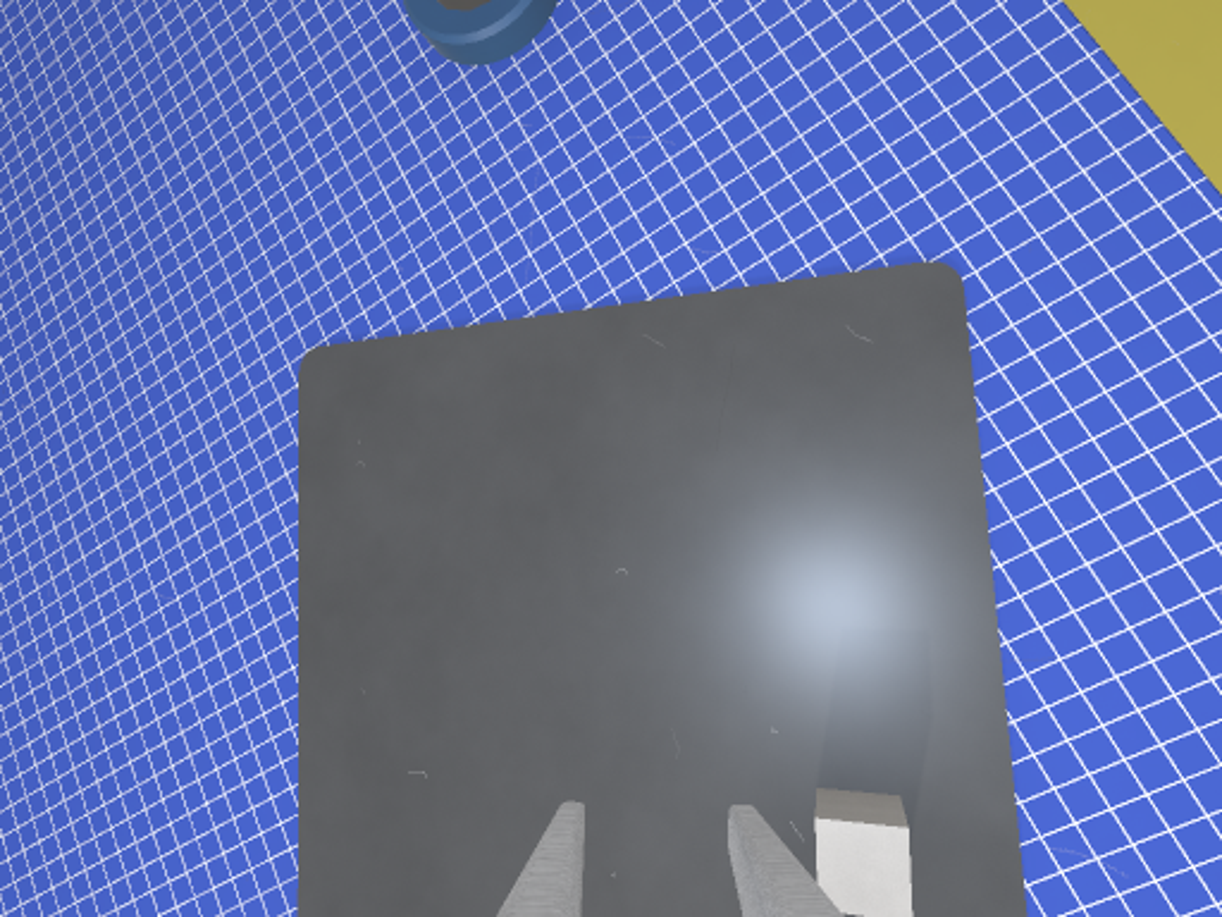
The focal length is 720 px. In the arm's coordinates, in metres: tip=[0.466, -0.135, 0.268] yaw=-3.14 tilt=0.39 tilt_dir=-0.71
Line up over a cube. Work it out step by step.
Cube: at (862, 853)
Where the gripper would land: (765, 633)
Offset right in the picture ≈ 0.040 m
Offset up in the picture ≈ -0.076 m
Picture right, in the arm's axes = (cos(yaw), sin(yaw)) = (cos(-3.14), sin(-3.14)) = (-1.000, -0.002)
Picture up, in the arm's axes = (-sin(yaw), cos(yaw)) = (0.002, -1.000)
Move = offset right × picture right + offset up × picture up = 0.040 × (-1.000, -0.002) + (-0.076) × (0.002, -1.000) = (-0.040, 0.076) m
Goal = tip + move = (0.466, -0.135) + (-0.040, 0.076) = (0.426, -0.059) m
Distance to move = √((-0.040)² + 0.076²) = 0.086 m
Lined up already (within 0.02 m)? 0.086 ≥ 0.02, so no
